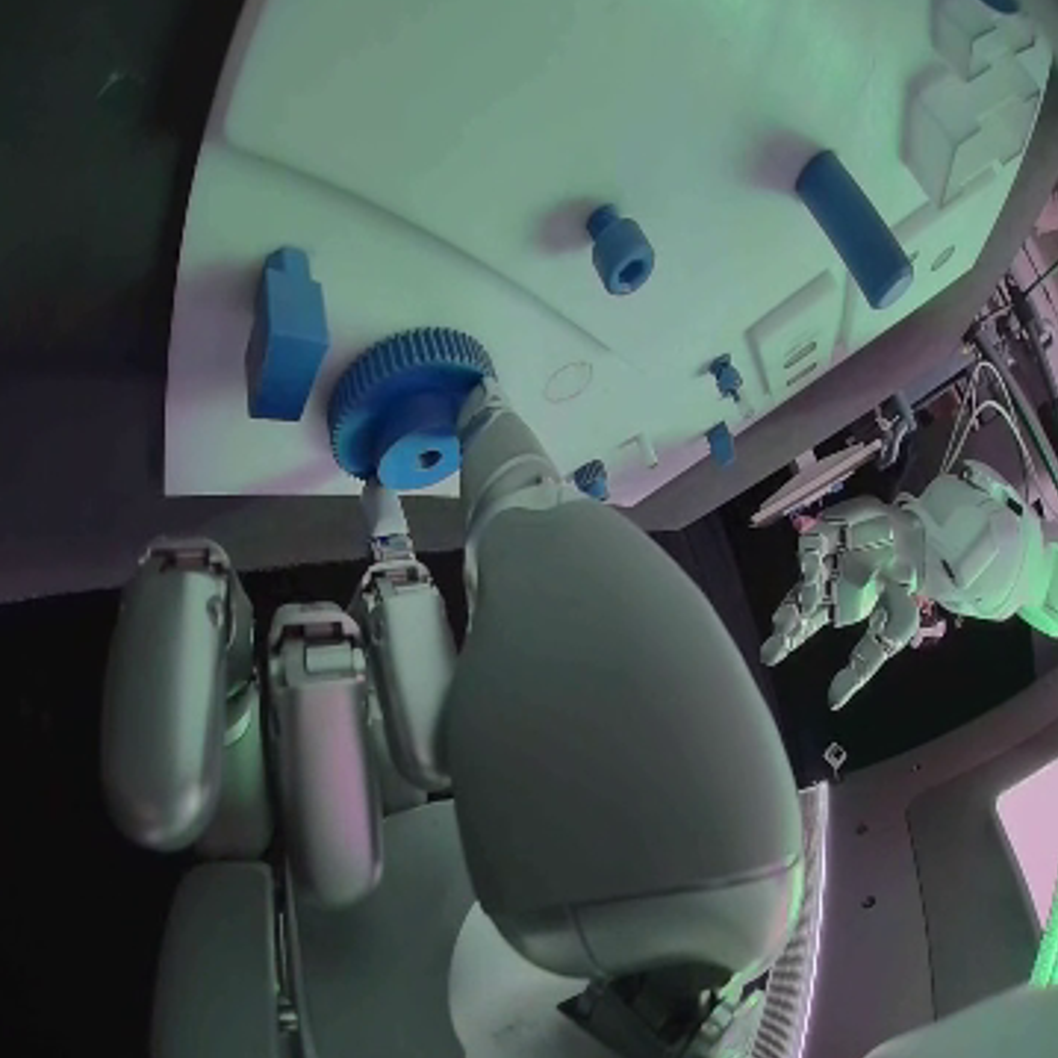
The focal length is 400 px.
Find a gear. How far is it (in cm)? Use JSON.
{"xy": [411, 408], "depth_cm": 11.9}
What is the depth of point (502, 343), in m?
0.127
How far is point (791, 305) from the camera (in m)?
0.149
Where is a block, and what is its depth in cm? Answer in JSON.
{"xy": [284, 334], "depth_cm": 6.4}
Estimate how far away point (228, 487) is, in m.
0.137
